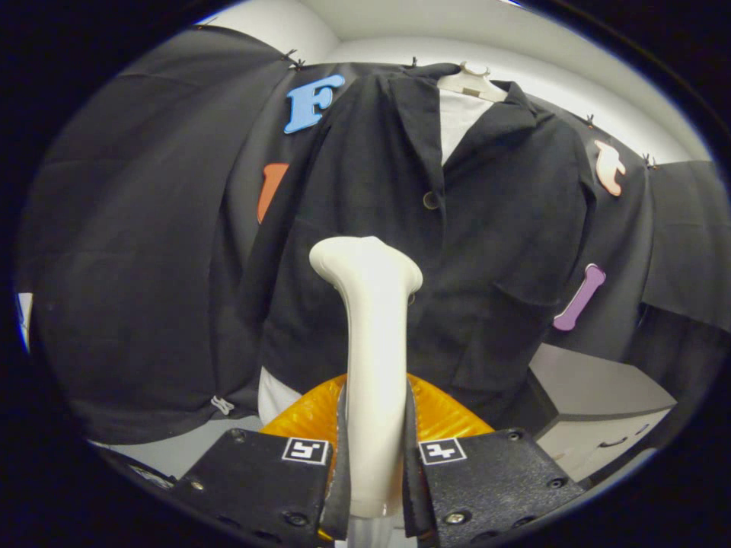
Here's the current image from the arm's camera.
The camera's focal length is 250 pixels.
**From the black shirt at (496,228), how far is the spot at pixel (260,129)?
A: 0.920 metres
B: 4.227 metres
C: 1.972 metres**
A

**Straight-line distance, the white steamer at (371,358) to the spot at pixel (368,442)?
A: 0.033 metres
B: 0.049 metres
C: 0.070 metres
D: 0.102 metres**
B

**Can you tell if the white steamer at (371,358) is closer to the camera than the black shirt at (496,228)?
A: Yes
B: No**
A

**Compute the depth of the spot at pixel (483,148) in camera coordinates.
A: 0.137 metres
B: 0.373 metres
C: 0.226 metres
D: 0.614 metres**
C

